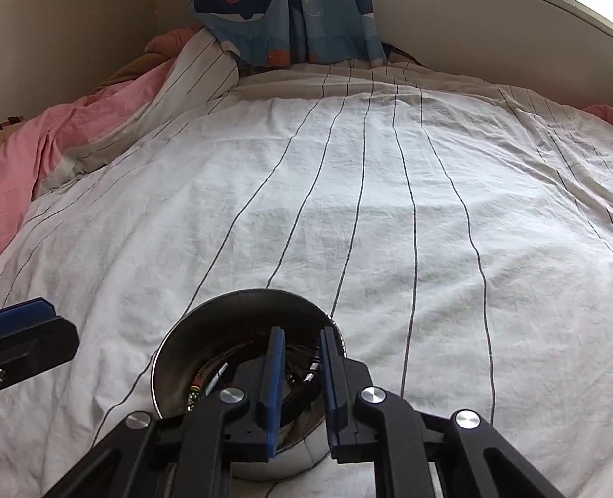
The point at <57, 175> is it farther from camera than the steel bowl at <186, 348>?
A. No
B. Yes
B
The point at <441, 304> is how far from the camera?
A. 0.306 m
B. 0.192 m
B
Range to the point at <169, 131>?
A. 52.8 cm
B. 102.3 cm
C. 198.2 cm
A
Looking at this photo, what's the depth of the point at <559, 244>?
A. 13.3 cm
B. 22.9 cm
B
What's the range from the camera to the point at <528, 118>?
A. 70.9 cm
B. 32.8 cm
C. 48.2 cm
C
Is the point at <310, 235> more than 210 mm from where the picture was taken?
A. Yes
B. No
A
